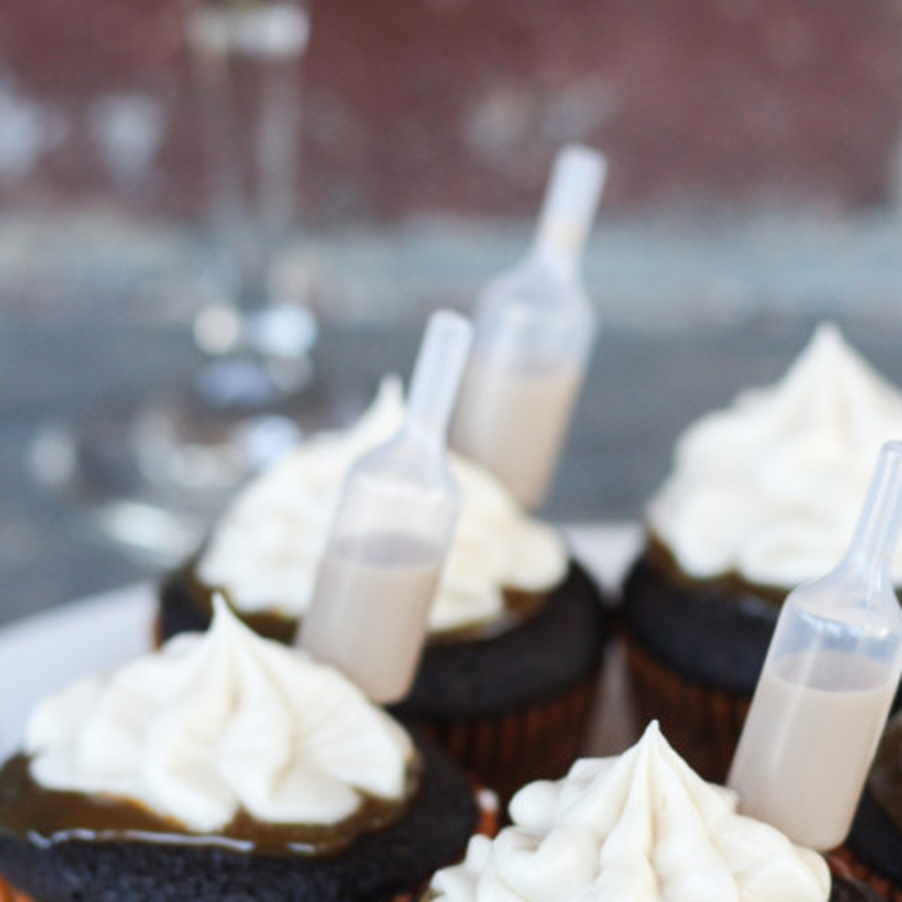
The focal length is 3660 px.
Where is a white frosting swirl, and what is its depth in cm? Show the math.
Location: (633, 885)
Opposite edges: (433, 881), (829, 889)
Apparent span = sqrt((829 - 433)^2 + (889 - 881)^2) = 396 px
True span: about 5.0 cm
Distance from the camera = focal length * true span / apparent span = 3660 * 5.0 / 396 = 46.2 cm
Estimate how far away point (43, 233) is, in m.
0.814
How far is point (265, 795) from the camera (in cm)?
49.0
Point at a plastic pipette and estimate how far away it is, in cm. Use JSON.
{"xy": [833, 677], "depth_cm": 47.4}
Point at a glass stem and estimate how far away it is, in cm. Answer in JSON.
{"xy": [251, 183], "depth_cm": 74.6}
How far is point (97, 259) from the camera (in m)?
0.819
